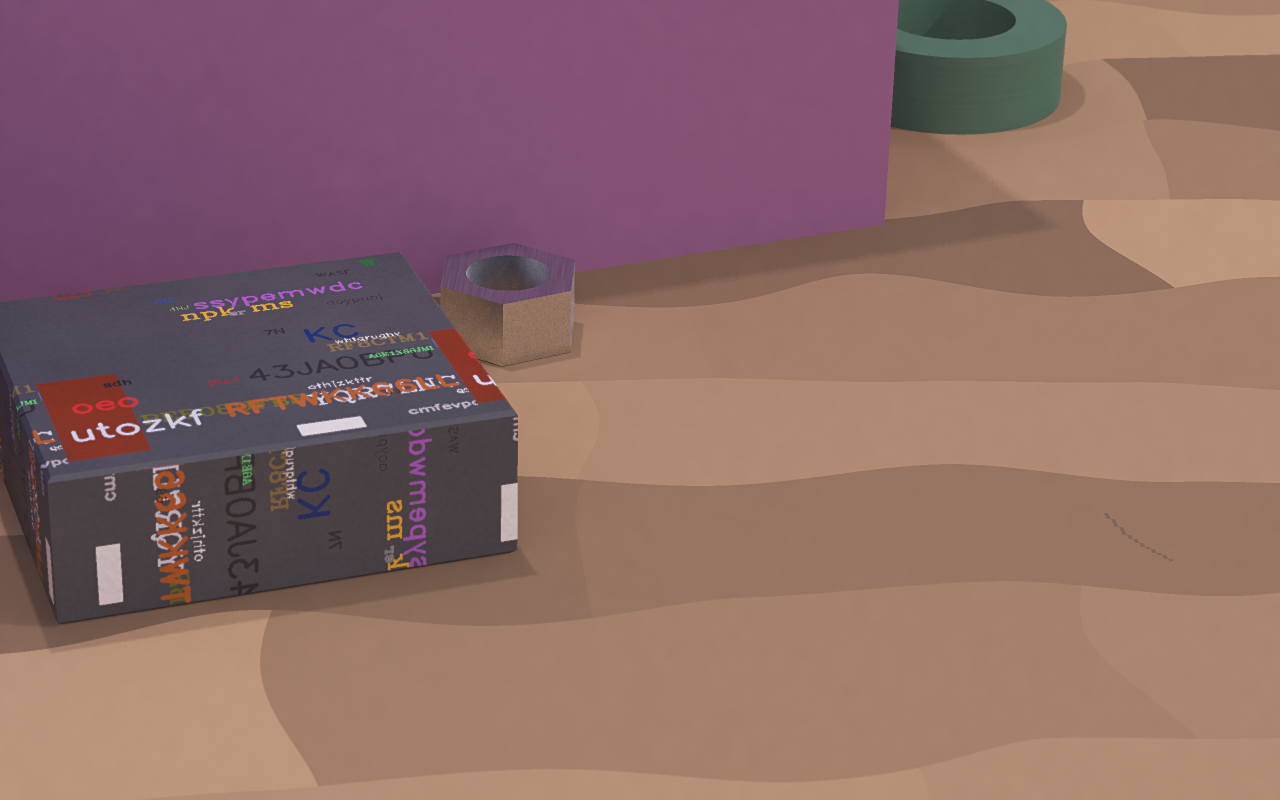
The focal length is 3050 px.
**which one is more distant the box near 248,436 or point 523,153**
point 523,153

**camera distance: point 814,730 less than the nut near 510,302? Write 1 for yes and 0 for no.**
1

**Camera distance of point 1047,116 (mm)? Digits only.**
723

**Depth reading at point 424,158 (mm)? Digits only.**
612

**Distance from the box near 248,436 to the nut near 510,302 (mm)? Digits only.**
96

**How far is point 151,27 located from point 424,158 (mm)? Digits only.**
64

